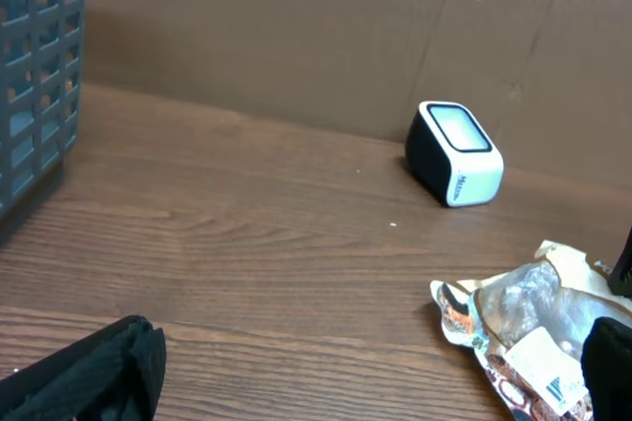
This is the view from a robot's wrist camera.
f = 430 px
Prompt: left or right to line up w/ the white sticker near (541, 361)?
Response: right

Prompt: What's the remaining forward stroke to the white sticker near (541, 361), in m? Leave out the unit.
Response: 0.138

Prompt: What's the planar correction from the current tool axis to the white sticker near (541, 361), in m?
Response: right: 0.126, down: 0.160

